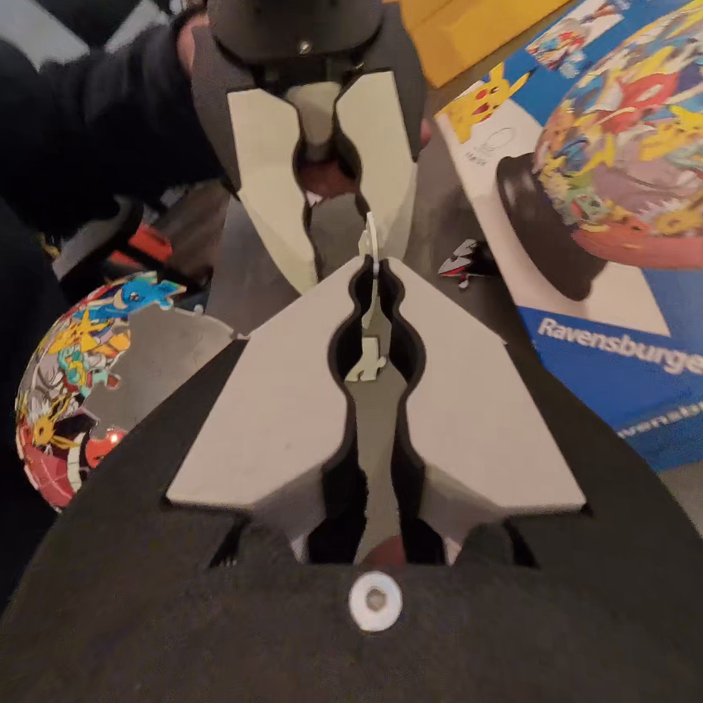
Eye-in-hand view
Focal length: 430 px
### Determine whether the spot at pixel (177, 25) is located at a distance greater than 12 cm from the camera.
Yes

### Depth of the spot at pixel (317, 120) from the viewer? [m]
0.194 m

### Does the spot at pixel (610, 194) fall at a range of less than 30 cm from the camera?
Yes

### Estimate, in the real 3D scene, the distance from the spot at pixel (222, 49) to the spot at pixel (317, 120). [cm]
4.8 cm

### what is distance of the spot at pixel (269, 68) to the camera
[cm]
16.8 cm

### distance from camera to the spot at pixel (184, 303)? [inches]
19.1 in

